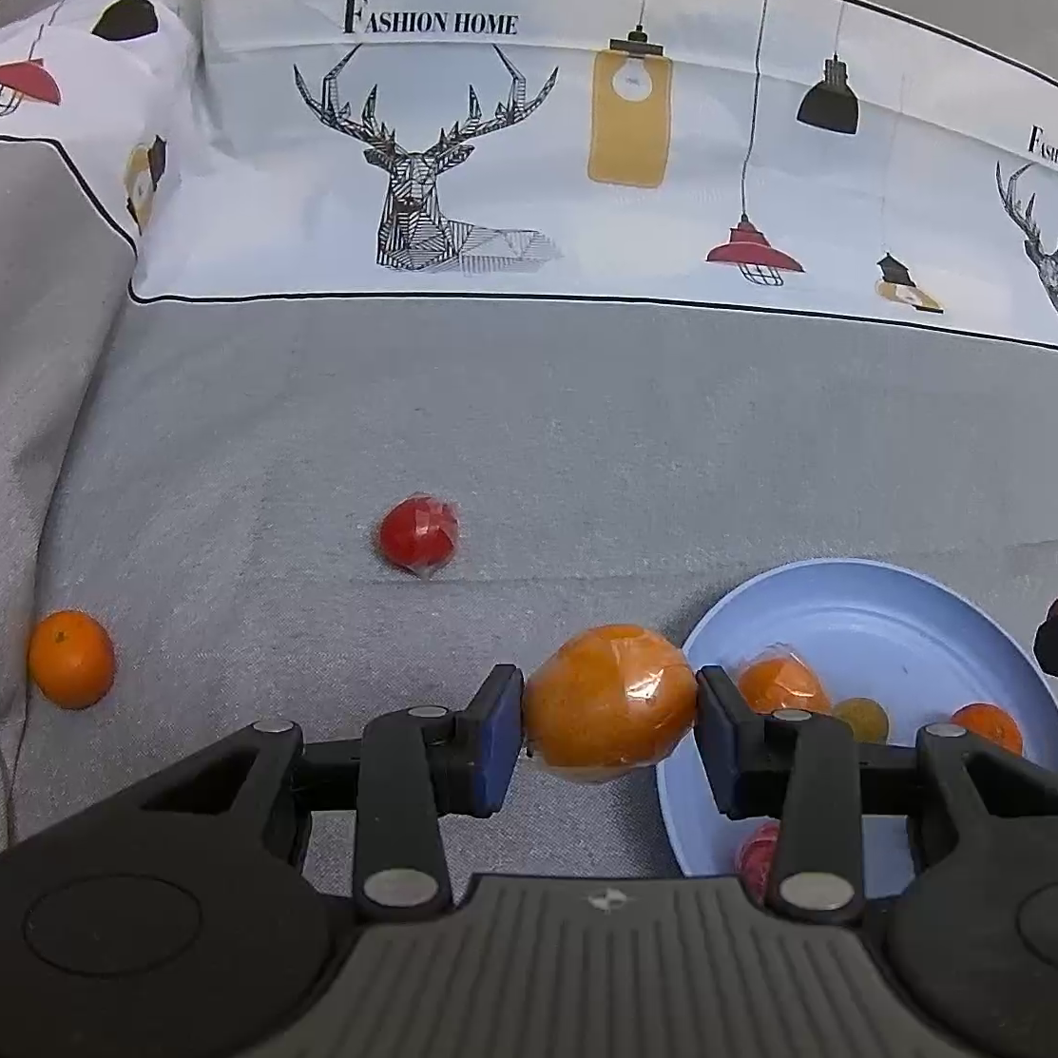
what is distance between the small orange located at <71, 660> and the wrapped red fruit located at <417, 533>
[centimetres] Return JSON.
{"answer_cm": 15.3}
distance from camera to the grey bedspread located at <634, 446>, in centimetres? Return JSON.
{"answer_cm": 36.9}
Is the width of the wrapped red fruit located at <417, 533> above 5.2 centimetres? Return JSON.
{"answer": false}
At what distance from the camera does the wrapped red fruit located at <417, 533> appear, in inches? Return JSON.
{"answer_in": 11.1}
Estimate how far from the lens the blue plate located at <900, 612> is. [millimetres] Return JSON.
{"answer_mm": 316}
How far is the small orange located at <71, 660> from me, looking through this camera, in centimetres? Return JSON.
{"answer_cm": 20.5}
